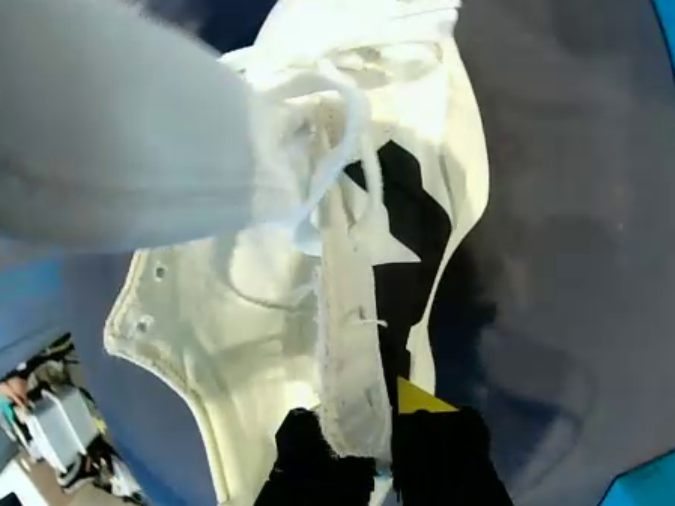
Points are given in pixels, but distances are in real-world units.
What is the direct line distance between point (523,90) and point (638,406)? 12.2 inches.
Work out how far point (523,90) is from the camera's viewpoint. 6.4 inches.
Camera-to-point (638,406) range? 6.8 inches.
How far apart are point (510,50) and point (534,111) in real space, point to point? 1.9 inches.
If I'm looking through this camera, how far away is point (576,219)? 6.7 inches.
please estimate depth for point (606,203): 6.4 inches.
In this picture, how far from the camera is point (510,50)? 6.3 inches.
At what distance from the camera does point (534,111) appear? 6.5 inches.
